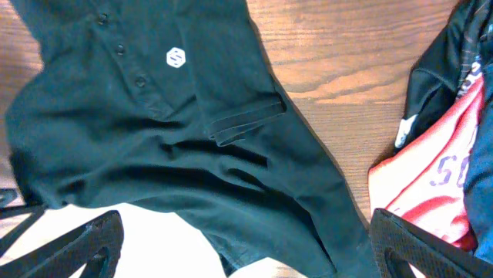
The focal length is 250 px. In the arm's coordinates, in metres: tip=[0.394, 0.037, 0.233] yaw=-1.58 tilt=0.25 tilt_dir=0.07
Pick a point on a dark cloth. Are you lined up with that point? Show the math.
Dark cloth: pixel (183, 139)
Going straight down, the gripper lands at: (249, 131)
Offset right in the picture ≈ -0.089 m
Offset up in the picture ≈ -0.014 m
Picture right, in the arm's axes = (cos(yaw), sin(yaw)) = (cos(-1.58), sin(-1.58)) = (-0.009, -1.000)
Picture up, in the arm's axes = (-sin(yaw), cos(yaw)) = (1.000, -0.009)
Move = offset right × picture right + offset up × picture up = -0.089 × (-0.009, -1.000) + (-0.014) × (1.000, -0.009) = (-0.013, 0.089) m
New position = tip + move = (0.394, 0.037) + (-0.013, 0.089) = (0.381, 0.126) m
Distance to move = √((-0.013)² + 0.089²) = 0.090 m
Lined up (within 0.02 m)? 0.090 ≥ 0.02, so no
